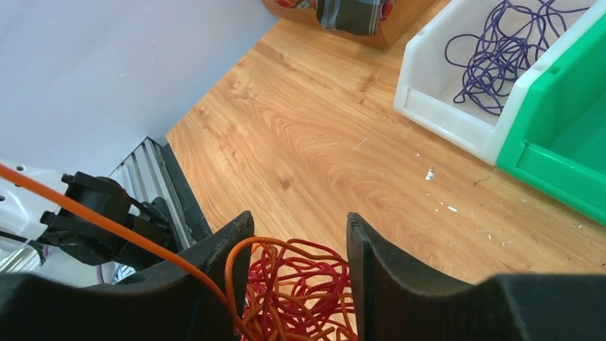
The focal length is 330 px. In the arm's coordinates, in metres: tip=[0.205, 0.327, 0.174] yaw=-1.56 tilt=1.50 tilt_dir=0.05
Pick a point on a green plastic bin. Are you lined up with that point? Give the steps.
Green plastic bin: pixel (562, 141)
Where the gripper would land if lowered straight down: (401, 305)
Error right in the image ≈ 0.155 m
Error up in the image ≈ 0.110 m
Image right, in the arm's axes = (cos(yaw), sin(yaw)) = (cos(-1.56), sin(-1.56)) = (0.011, -1.000)
Image up, in the arm's axes = (-sin(yaw), cos(yaw)) = (1.000, 0.011)
Move = error right × image right + error up × image up = 0.155 × (0.011, -1.000) + 0.110 × (1.000, 0.011) = (0.112, -0.154) m
Target = tip + move = (0.205, 0.327) + (0.112, -0.154) = (0.317, 0.173) m
Length of the move = √(0.112² + (-0.154)²) = 0.190 m
Lined up (within 0.02 m)? 0.190 ≥ 0.02, so no
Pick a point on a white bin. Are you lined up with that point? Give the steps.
White bin: pixel (475, 130)
Where the gripper would land if lowered straight down: (401, 305)
Error right in the image ≈ 0.094 m
Error up in the image ≈ 0.117 m
Image right, in the arm's axes = (cos(yaw), sin(yaw)) = (cos(-1.56), sin(-1.56)) = (0.011, -1.000)
Image up, in the arm's axes = (-sin(yaw), cos(yaw)) = (1.000, 0.011)
Move = error right × image right + error up × image up = 0.094 × (0.011, -1.000) + 0.117 × (1.000, 0.011) = (0.118, -0.093) m
Target = tip + move = (0.205, 0.327) + (0.118, -0.093) = (0.323, 0.234) m
Length of the move = √(0.118² + (-0.093)²) = 0.150 m
Lined up (within 0.02 m)? 0.150 ≥ 0.02, so no
